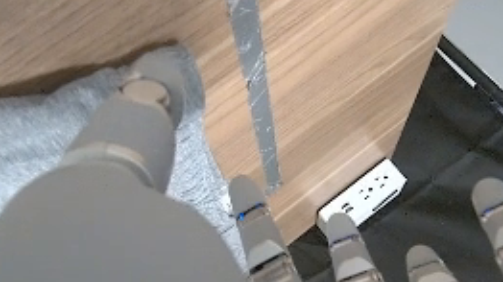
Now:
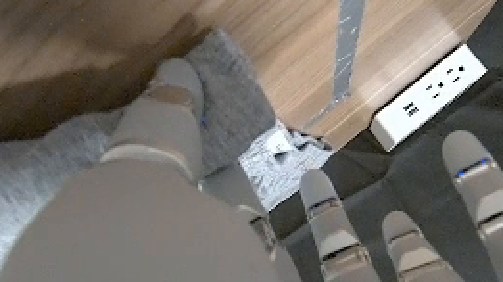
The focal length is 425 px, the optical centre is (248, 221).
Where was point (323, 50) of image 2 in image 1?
[247, 141]
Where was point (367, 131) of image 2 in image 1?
[314, 226]
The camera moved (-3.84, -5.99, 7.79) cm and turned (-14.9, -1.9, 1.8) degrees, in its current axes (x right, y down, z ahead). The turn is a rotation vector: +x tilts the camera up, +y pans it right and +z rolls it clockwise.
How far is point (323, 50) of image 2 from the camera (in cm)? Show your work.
Same point in image 1: (247, 141)
Lens distortion: small, but non-square pixels can throw off triangulation
Depth: about 25.9 cm
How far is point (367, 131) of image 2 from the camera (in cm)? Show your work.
Same point in image 1: (314, 226)
Lens distortion: small, but non-square pixels can throw off triangulation
Depth: about 63.8 cm
